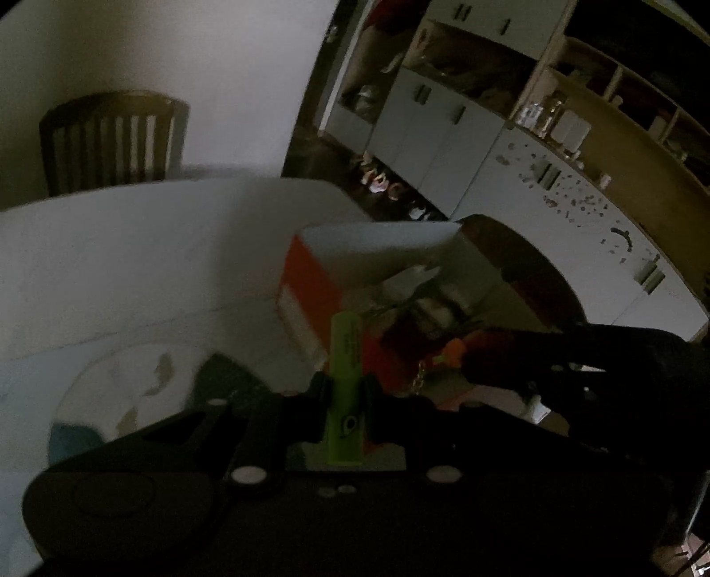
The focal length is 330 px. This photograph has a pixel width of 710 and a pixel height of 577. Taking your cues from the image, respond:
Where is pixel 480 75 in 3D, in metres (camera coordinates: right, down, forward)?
(0.905, -1.583, 1.764)

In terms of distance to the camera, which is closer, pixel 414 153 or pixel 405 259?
pixel 405 259

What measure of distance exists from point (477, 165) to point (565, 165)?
0.568 metres

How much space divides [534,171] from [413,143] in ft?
2.975

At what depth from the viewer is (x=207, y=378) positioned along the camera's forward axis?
277 mm

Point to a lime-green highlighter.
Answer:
(345, 377)

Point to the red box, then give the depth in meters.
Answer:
[310,288], 0.305 meters

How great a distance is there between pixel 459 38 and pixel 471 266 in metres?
2.361

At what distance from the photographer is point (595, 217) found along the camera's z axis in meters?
1.324

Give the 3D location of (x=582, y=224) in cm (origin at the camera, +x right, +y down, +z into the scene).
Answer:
(122.1, -41.2, 139.4)

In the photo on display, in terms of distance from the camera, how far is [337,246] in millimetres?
338

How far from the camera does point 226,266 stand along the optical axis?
37.7 centimetres

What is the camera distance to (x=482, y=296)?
470 millimetres

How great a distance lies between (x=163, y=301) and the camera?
0.311 meters

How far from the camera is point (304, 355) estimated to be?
333mm

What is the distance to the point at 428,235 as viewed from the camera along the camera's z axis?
16.47 inches

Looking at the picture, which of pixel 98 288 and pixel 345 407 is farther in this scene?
pixel 98 288

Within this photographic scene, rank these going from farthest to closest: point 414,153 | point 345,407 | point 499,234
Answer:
point 414,153 > point 499,234 > point 345,407

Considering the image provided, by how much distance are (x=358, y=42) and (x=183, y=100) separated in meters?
2.142
